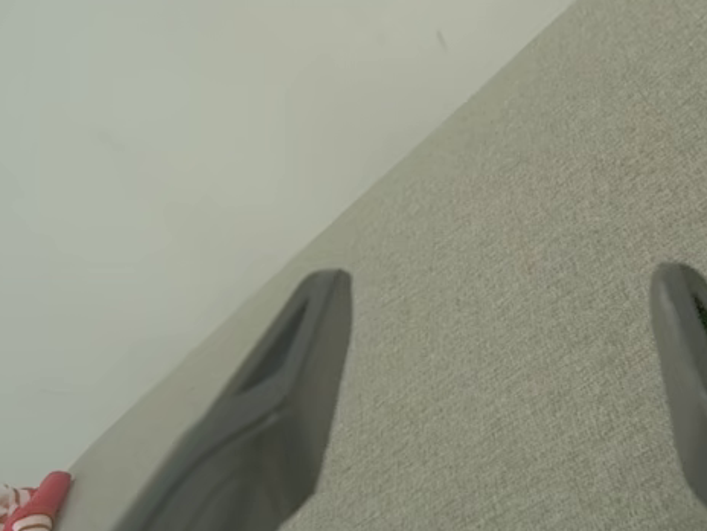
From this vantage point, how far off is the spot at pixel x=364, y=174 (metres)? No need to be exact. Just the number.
0.70
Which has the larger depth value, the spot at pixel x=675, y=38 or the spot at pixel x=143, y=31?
spot at pixel x=143, y=31
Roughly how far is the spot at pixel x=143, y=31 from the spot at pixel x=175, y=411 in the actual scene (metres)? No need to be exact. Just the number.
0.32
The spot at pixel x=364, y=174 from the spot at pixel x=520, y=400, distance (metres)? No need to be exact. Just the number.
0.48
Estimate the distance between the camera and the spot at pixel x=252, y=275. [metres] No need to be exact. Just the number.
0.78
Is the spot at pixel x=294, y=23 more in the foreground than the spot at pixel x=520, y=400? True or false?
False
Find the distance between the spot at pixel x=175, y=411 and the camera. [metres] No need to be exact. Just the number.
0.51
